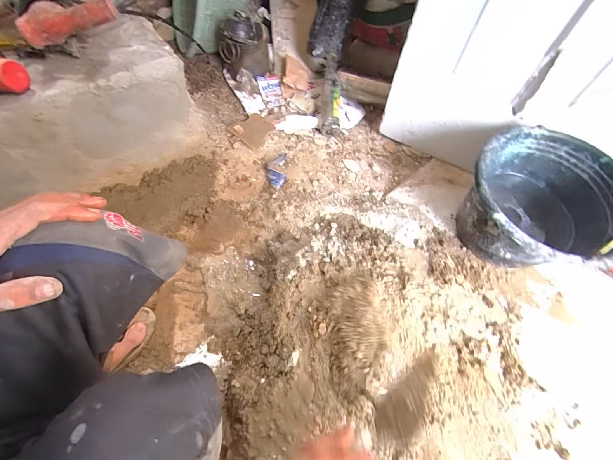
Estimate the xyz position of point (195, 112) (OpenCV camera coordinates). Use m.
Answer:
(-0.344, -0.362, 0.873)

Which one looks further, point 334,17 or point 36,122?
point 334,17

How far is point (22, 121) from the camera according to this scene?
1.756 ft

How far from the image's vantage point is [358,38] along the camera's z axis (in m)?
0.862

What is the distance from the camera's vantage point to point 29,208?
0.834 feet

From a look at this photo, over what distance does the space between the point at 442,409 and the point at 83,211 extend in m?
0.639

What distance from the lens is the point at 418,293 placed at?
577 millimetres

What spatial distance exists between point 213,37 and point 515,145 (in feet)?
3.052

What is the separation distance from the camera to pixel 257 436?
1.582ft

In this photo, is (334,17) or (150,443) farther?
(334,17)

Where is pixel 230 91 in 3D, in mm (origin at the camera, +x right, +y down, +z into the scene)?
(-264, -481, 983)

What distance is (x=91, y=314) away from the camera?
0.272 meters

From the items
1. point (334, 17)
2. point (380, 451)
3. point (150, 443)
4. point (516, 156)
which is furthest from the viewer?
point (334, 17)

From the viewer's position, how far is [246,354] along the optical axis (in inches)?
21.62

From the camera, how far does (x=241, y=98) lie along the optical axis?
945 millimetres

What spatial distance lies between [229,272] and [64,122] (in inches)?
18.31

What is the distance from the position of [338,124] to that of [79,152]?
25.82 inches

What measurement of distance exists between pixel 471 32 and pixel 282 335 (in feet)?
2.268

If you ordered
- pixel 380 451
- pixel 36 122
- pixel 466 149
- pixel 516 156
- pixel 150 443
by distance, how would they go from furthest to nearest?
pixel 466 149 > pixel 516 156 > pixel 36 122 > pixel 380 451 > pixel 150 443

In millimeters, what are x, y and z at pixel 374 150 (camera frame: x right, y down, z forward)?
(201, -233, 838)

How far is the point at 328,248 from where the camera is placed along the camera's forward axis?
0.647 metres

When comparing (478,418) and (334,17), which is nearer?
(478,418)

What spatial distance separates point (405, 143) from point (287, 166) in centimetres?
34.6
